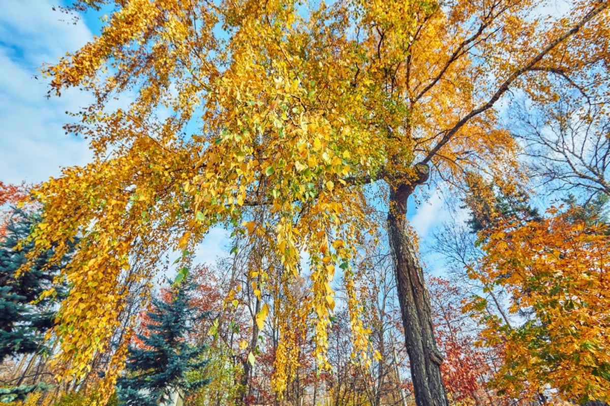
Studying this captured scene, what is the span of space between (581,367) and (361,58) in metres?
4.39

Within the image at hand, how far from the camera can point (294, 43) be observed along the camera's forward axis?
4008mm

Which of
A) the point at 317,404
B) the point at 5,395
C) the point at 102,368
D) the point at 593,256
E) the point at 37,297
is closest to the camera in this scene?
the point at 593,256

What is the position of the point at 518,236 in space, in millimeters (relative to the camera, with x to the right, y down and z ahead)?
(3231, 501, 3838)

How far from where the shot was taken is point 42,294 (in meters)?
2.41

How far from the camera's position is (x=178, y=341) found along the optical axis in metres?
8.77

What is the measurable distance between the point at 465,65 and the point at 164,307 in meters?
11.7

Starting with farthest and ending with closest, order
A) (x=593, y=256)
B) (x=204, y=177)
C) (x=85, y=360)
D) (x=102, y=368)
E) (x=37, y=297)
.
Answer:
(x=102, y=368) → (x=37, y=297) → (x=593, y=256) → (x=85, y=360) → (x=204, y=177)

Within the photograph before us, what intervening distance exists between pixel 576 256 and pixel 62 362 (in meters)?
6.58

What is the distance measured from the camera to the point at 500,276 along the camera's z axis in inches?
176

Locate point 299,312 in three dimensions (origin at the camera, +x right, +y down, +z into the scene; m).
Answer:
(-0.06, 1.19, 2.75)

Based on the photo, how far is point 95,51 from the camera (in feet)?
11.6

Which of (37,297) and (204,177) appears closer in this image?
(204,177)

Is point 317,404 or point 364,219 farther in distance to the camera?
point 317,404

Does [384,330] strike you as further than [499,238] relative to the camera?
Yes

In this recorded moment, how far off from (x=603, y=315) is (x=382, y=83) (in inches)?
175

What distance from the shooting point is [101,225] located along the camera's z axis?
2.84 metres

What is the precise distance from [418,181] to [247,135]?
5142 millimetres

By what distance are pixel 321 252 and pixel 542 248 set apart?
435cm

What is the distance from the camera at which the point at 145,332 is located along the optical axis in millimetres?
18062

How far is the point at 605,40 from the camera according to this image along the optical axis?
4418mm

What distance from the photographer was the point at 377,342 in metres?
7.96

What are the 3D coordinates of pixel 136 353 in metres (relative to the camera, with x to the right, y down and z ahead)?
(-5.40, 4.85, 8.14)
